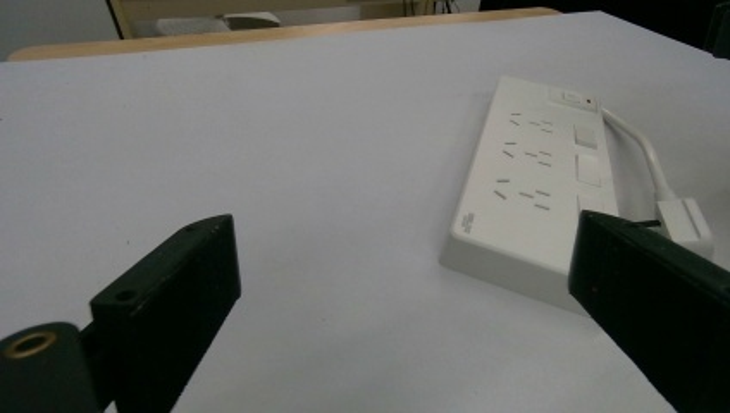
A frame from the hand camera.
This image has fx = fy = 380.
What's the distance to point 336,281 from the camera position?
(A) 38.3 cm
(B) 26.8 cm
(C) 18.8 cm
(C) 18.8 cm

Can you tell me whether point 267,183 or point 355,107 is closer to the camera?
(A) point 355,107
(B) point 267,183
(B) point 267,183

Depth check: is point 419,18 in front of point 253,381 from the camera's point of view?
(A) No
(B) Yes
(A) No

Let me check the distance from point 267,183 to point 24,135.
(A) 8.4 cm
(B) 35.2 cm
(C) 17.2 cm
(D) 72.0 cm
(C) 17.2 cm

